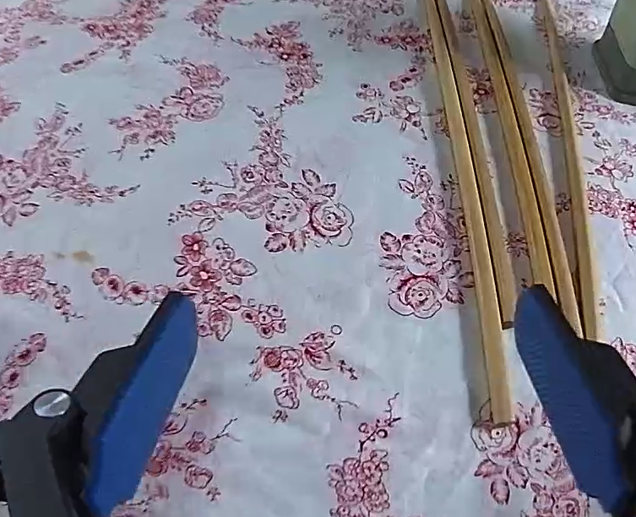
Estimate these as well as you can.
(1) Between the spot at [606, 82] and the spot at [16, 290], how far is it in m? Roughly is fine. Tell me briefly.
Solution: 0.31m
(2) Estimate depth: the spot at [357, 291]. [m] Roughly is fine. Tell me briefly.
Solution: Estimated at 0.19m.
(3) Find the depth of the spot at [56, 428]. [m] Roughly is fine. Tell me briefly.
Solution: Roughly 0.07m.
(4) What's the range from the camera to the spot at [606, 82] in m? Roughly is fine. Tell me briefly.
Solution: Roughly 0.25m.
